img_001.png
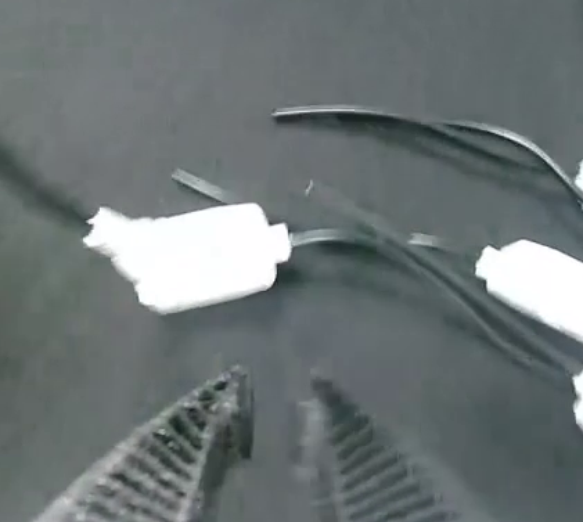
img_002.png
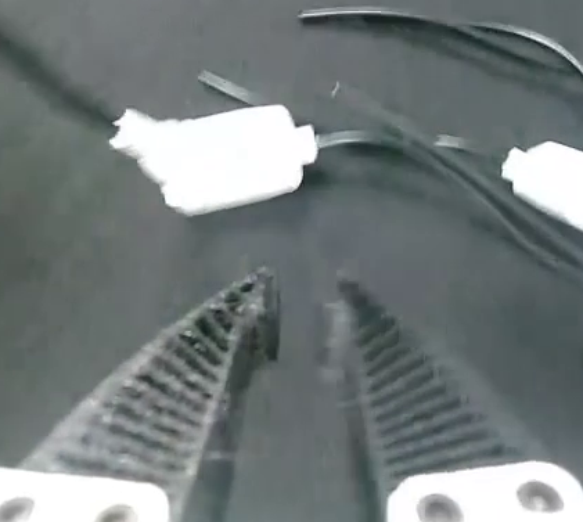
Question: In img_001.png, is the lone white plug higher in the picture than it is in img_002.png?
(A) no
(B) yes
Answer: (A) no

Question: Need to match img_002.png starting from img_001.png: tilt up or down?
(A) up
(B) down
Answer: (B) down

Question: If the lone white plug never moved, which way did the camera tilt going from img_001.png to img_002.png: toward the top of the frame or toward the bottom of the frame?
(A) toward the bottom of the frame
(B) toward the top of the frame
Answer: (A) toward the bottom of the frame

